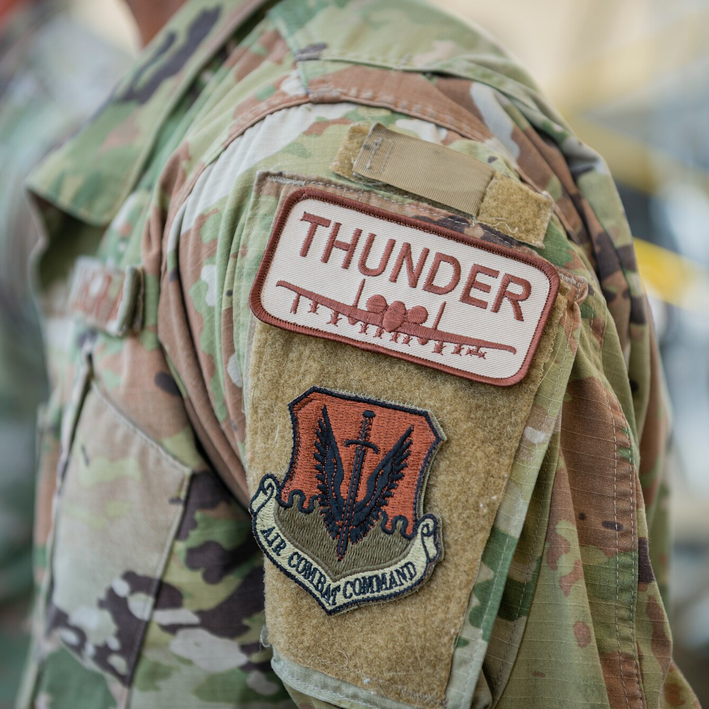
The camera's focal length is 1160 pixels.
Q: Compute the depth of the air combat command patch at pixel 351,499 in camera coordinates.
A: 41.0 cm.
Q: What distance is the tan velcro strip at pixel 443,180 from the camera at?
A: 41.7 cm.
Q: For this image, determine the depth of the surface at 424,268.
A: 40.7 cm.
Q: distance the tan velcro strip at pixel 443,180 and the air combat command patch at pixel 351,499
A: 11.9 cm.
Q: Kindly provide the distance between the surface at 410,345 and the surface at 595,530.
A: 9.6 cm.
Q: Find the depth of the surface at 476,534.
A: 39.8 cm.
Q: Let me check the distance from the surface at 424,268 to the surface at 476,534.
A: 9.4 cm.
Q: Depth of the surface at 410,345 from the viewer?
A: 40.1 cm.
